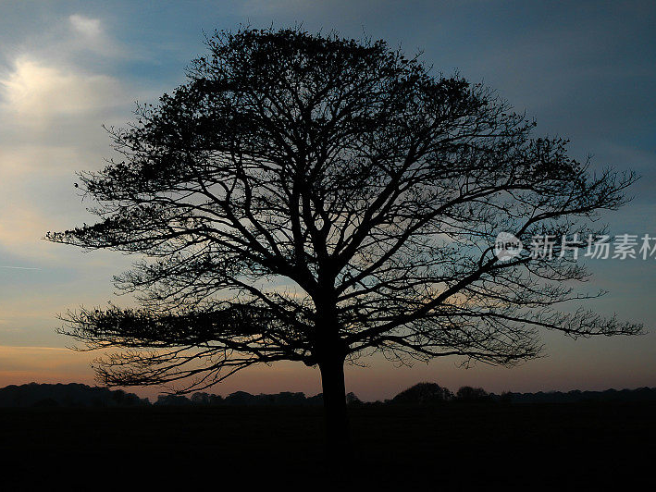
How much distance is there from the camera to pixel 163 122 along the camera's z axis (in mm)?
13498

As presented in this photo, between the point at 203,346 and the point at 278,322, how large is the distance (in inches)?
69.1

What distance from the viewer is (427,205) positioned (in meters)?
14.1

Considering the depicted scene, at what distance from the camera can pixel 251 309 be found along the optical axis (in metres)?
13.4

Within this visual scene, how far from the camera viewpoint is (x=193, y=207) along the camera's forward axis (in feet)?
46.6

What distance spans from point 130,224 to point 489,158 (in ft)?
26.9

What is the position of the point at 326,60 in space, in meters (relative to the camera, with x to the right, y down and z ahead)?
(-0.04, -4.12, 13.68)

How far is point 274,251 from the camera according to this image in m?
13.9

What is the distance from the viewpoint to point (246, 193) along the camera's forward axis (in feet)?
45.1

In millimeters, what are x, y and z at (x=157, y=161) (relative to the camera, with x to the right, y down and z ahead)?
(-3715, -1848, 13452)

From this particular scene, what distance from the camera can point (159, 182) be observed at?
13608 millimetres

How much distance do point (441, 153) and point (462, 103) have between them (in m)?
1.21

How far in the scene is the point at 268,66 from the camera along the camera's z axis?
13.6 m

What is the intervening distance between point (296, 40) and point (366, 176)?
11.3 ft

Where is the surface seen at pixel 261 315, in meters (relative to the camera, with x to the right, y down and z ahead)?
(-1.45, 1.52, 13.43)

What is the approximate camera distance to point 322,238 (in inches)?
560

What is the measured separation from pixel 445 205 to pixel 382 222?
1.49m

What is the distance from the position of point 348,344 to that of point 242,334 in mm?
2543
